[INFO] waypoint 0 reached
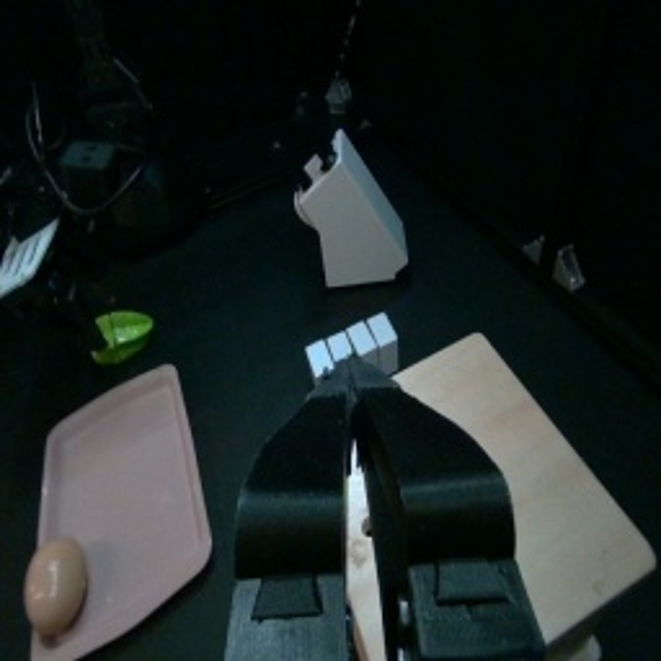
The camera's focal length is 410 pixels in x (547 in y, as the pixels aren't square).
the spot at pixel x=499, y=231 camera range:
56.6 cm
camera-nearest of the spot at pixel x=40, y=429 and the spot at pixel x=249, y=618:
the spot at pixel x=249, y=618
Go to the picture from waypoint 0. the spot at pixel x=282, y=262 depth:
61.7 cm
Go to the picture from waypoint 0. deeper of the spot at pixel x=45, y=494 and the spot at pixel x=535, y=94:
the spot at pixel x=535, y=94
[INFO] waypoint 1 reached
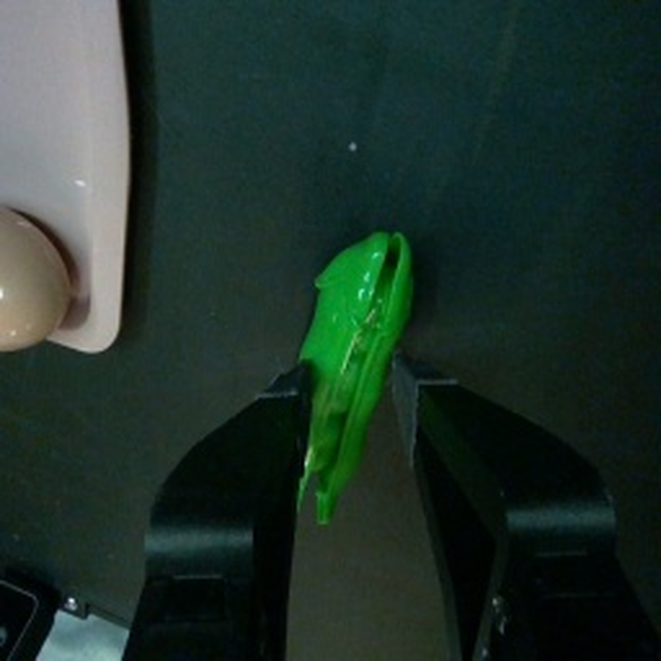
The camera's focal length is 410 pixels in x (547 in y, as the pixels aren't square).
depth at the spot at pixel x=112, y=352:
20.5 cm
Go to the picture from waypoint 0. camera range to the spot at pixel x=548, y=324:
46.3 cm
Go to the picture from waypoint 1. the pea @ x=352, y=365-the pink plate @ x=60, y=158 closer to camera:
the pea
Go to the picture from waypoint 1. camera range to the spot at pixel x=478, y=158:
14.0 cm
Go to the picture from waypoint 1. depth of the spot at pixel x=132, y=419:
21.8 cm
